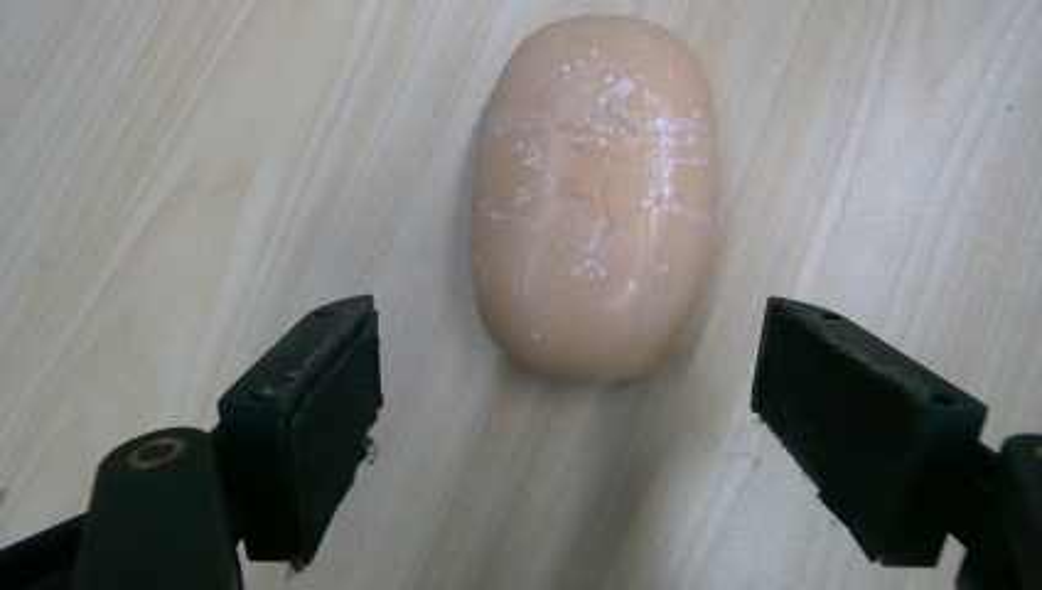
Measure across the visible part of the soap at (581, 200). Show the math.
Physical span ~ 5.7 cm
Edge pixels: (473, 200), (716, 200)
Apparent span = 716 - 473 = 243 px
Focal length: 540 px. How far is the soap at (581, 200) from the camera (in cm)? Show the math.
Distance = focal length * physical span / apparent span = 540 * 5.7 / 243 = 12.7 cm
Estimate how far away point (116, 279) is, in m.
0.158
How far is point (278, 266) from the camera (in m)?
0.153
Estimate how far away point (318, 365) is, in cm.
7.3
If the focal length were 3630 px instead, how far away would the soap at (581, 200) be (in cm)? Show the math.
Distance = focal length * physical span / apparent span = 3630 * 5.7 / 243 = 85.1 cm
